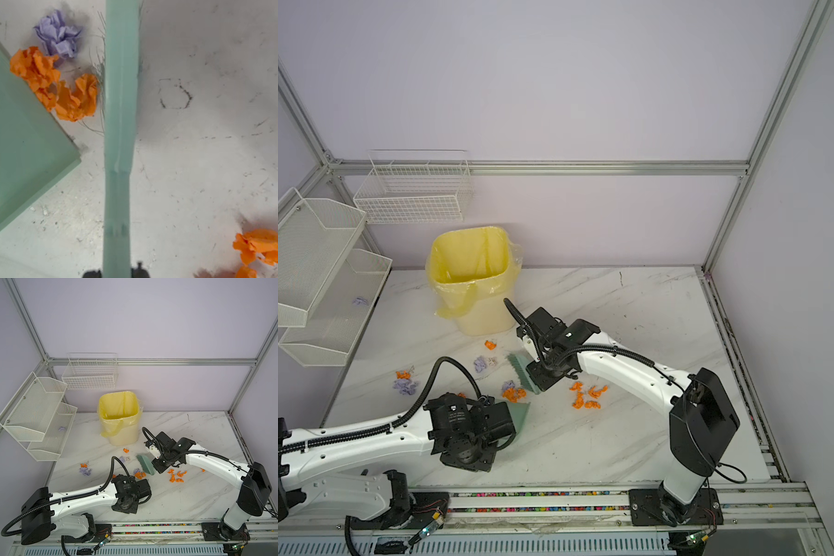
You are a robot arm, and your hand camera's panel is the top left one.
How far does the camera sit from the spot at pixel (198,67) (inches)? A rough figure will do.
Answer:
8 in
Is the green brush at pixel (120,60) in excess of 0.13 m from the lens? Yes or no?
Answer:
no
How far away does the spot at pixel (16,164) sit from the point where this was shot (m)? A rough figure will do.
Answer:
0.22 m
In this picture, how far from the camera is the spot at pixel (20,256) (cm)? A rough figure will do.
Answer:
23 cm
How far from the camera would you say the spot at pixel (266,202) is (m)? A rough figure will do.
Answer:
0.22 m
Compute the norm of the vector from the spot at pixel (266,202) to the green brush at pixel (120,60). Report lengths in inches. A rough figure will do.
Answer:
7 in
